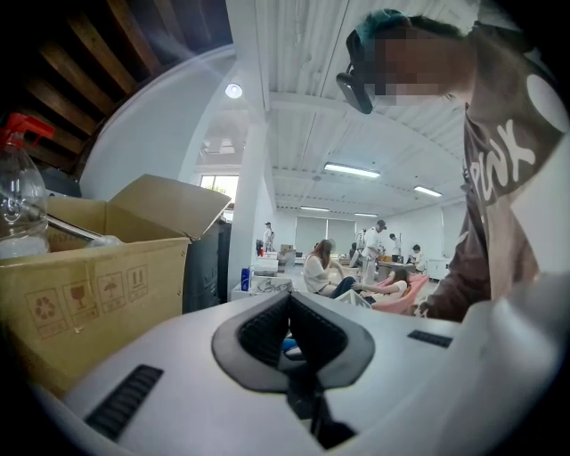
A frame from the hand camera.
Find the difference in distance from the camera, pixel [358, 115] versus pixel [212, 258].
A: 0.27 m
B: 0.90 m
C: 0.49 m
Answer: A
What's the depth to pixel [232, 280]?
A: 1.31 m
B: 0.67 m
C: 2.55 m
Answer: A
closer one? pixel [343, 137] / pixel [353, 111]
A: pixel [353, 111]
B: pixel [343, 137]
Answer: A
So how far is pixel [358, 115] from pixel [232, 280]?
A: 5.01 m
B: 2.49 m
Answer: B
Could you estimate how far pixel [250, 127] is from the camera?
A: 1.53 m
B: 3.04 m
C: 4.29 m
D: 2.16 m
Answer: A
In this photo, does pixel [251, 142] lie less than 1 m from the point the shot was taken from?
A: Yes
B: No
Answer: B
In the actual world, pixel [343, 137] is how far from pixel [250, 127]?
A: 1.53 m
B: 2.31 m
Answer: A
